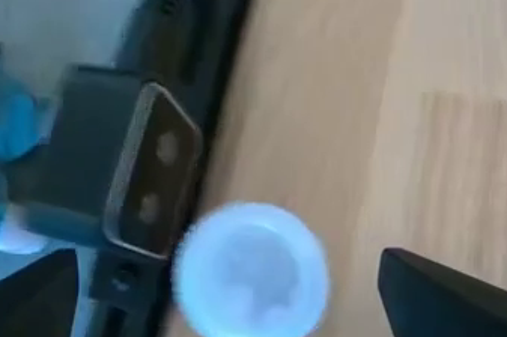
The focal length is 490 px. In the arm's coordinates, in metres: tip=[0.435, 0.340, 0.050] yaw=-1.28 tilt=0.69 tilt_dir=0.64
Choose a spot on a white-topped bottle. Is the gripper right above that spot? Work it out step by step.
White-topped bottle: pixel (251, 279)
Where the gripper would land: (241, 264)
Offset right in the image ≈ 0.004 m
Offset up in the image ≈ -0.004 m
Image right, in the arm's axes = (cos(yaw), sin(yaw)) = (cos(-1.28), sin(-1.28)) = (0.287, -0.958)
Image up, in the arm's axes = (-sin(yaw), cos(yaw)) = (0.958, 0.287)
Move = offset right × image right + offset up × image up = 0.004 × (0.287, -0.958) + (-0.004) × (0.958, 0.287) = (-0.003, -0.005) m
Goal = tip + move = (0.435, 0.340) + (-0.003, -0.005) = (0.432, 0.335) m
Length of the move = √((-0.003)² + (-0.005)²) = 0.006 m
Lined up (within 0.02 m)? 0.006 < 0.02, so yes
